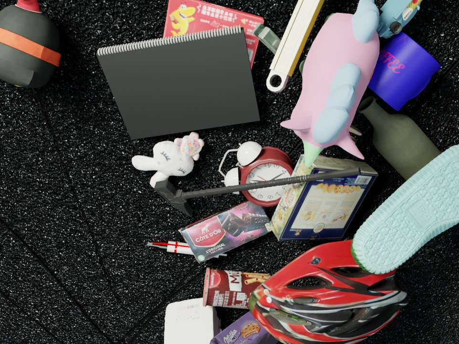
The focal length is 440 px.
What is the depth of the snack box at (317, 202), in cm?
72.7
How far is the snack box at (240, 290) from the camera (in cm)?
82.5
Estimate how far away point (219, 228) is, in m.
0.771
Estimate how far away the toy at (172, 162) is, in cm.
70.6
